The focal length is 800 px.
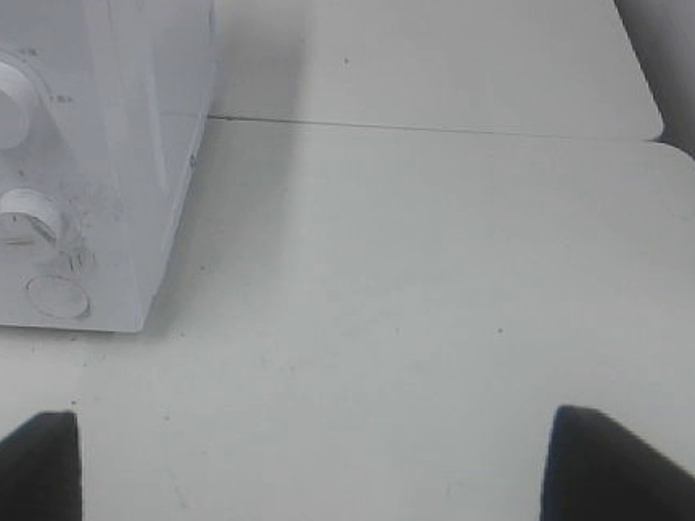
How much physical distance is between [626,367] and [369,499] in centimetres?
18.8

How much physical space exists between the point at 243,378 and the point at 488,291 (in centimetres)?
17.7

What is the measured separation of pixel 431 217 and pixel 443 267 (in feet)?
0.17

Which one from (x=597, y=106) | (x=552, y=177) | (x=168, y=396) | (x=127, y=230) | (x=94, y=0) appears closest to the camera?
(x=94, y=0)

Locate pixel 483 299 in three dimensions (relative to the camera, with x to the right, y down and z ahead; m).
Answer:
(0.090, 0.026, 0.539)

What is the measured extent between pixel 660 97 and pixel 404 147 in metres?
0.29

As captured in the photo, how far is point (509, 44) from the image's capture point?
770 mm

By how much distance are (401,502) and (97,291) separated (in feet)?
0.67

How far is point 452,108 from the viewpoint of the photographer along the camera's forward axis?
69.4 centimetres

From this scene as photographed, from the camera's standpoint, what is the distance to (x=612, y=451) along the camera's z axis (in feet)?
0.34

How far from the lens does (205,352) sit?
49.4cm

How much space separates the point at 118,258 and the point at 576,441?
1.186 feet

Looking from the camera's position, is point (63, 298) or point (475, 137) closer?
point (63, 298)

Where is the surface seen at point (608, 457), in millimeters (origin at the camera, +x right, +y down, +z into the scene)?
(32, 24, 102)

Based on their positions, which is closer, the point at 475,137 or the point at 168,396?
the point at 168,396

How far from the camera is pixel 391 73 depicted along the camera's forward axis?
2.385 feet

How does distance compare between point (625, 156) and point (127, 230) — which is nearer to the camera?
point (127, 230)

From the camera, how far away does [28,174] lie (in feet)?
1.29

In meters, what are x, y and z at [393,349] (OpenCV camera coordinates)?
(0.029, 0.056, 0.505)

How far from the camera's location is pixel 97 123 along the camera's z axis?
0.37 meters

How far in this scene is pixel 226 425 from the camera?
458 mm

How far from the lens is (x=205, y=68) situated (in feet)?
2.04

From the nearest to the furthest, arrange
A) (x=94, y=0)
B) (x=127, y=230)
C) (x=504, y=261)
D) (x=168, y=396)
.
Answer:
1. (x=94, y=0)
2. (x=127, y=230)
3. (x=168, y=396)
4. (x=504, y=261)
